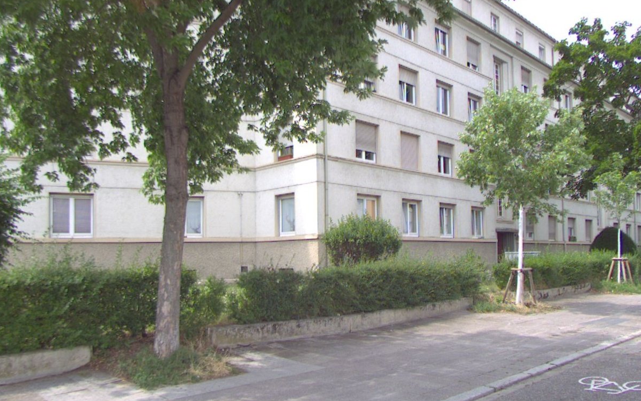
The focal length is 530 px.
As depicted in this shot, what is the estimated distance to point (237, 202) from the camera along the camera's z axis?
22.9 m

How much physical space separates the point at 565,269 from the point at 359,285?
11.3 metres

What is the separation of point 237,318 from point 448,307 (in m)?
6.43

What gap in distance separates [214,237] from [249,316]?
1377 centimetres

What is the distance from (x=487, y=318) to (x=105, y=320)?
8491 millimetres

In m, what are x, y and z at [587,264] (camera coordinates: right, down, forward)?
(9.92, 2.34, 20.27)

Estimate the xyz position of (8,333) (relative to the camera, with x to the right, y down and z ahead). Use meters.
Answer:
(-3.85, 1.57, 6.28)

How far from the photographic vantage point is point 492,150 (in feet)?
46.6

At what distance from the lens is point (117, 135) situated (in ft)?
22.6

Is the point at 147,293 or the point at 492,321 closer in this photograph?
the point at 147,293

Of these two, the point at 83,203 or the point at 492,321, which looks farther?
the point at 83,203

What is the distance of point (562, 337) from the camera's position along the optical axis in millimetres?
9796

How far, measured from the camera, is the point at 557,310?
13.8 metres

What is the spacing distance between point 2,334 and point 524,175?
12.6 m

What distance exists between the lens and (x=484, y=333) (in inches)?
405

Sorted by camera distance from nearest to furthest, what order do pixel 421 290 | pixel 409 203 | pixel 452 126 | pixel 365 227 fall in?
pixel 421 290, pixel 365 227, pixel 409 203, pixel 452 126

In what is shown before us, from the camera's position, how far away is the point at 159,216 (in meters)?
21.5

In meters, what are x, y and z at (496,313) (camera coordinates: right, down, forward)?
(4.28, 2.66, 13.06)

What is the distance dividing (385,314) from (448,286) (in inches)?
107

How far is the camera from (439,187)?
2662 centimetres

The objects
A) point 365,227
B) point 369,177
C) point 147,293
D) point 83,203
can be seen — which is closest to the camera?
point 147,293

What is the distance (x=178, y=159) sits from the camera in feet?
28.9

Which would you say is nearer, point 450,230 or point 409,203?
point 409,203
